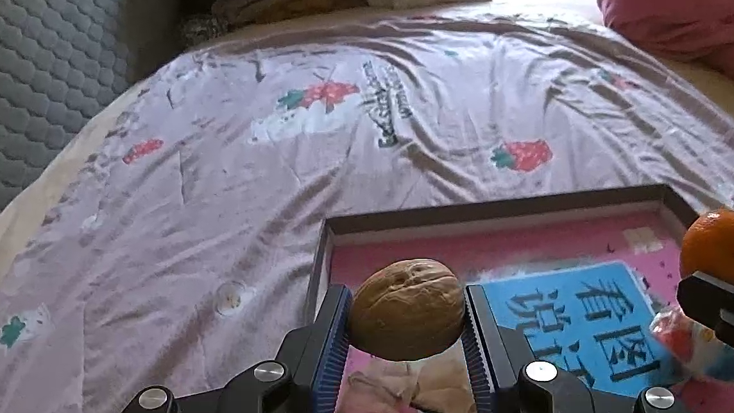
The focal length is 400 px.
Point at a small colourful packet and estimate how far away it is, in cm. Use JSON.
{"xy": [695, 348], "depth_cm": 16.8}
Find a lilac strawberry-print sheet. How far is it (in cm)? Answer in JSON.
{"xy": [287, 164], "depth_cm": 40.2}
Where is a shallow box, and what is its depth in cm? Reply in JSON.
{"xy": [480, 210], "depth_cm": 30.6}
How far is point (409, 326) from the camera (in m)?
0.098
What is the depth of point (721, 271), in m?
0.111
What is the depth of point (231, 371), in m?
0.218
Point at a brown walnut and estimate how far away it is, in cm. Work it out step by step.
Position in the image: (405, 308)
Edges: (347, 315), (465, 306)
Apparent size = √((465 − 347)² + (315 − 306)²) = 118 px
Physical size ≈ 3.2 cm
Depth = focal length × physical size / apparent size = 400 × 3.2 / 118 = 10.8 cm
